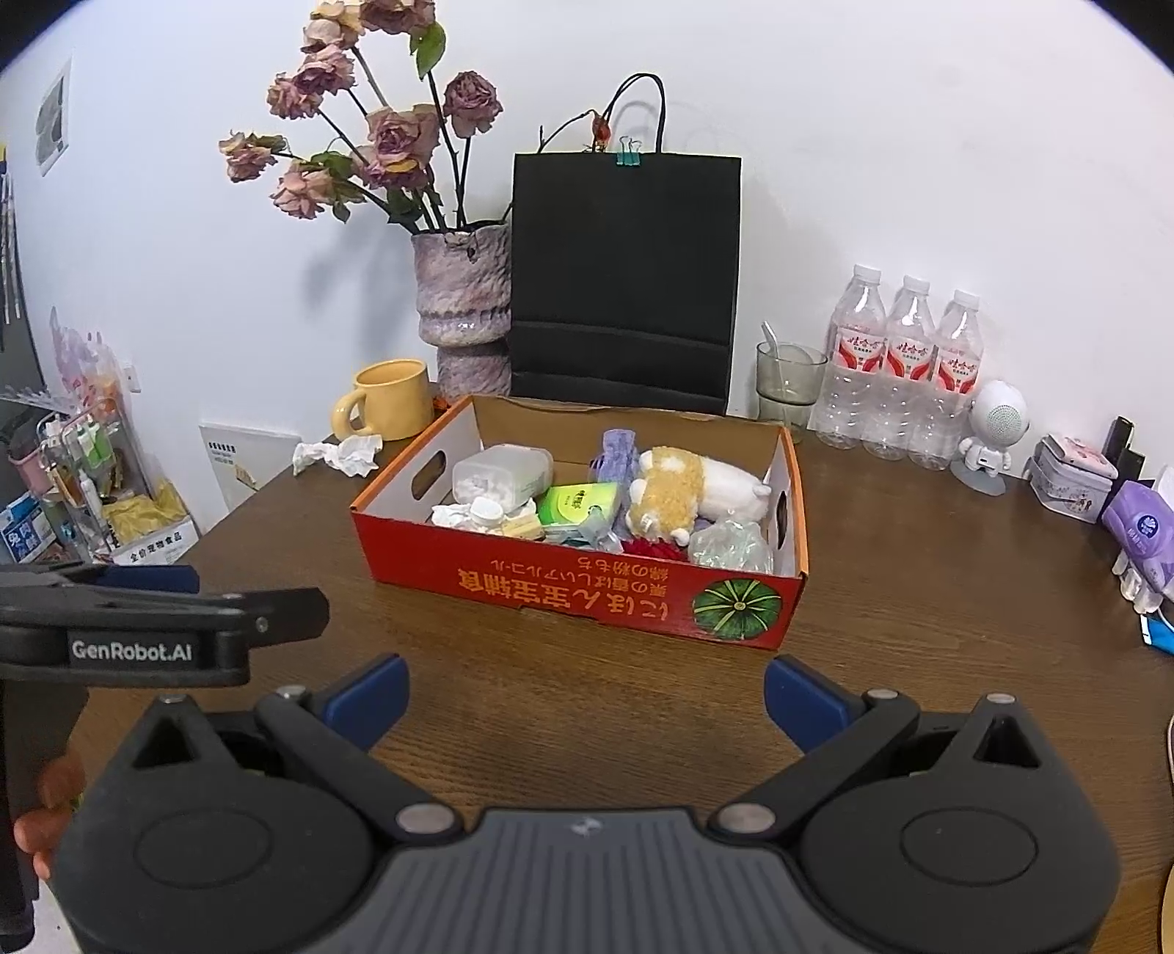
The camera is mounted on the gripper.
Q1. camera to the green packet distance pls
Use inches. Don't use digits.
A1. eighteen inches

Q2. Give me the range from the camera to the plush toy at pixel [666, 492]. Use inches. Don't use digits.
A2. seventeen inches

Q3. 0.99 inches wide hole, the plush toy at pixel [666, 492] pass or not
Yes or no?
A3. no

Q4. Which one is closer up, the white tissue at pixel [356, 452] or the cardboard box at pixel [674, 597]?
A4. the cardboard box

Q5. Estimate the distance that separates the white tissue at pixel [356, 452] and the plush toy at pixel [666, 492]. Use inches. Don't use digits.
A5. fourteen inches

